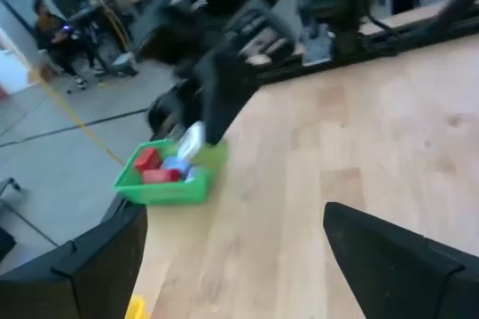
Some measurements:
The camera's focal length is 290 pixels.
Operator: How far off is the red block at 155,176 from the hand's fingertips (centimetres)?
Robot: 35.9 centimeters
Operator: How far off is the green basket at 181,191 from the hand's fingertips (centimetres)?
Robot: 31.6 centimeters
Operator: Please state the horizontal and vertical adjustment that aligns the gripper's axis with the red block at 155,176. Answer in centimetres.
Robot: left by 9.5 centimeters, down by 12.2 centimeters
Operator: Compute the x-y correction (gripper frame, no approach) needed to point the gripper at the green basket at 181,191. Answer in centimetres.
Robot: left by 5.0 centimeters, down by 12.9 centimeters
